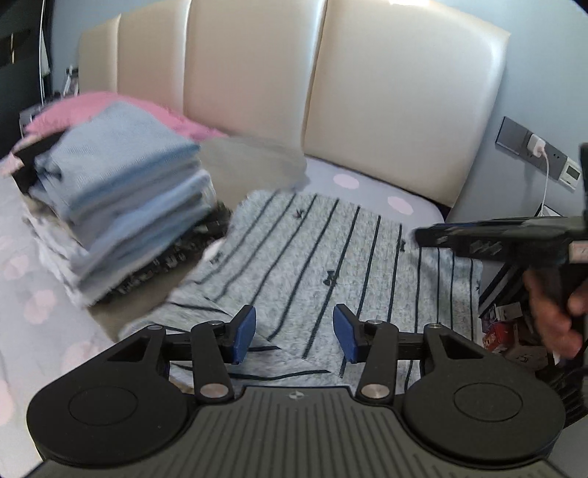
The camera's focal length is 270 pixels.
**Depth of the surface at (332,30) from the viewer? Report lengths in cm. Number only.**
52.1

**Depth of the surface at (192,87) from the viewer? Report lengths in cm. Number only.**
76.2

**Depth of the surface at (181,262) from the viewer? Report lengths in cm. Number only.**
34.9

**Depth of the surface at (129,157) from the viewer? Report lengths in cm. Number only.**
22.8

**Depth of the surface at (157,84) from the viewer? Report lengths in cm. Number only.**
80.1

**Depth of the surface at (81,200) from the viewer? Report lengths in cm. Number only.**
18.6

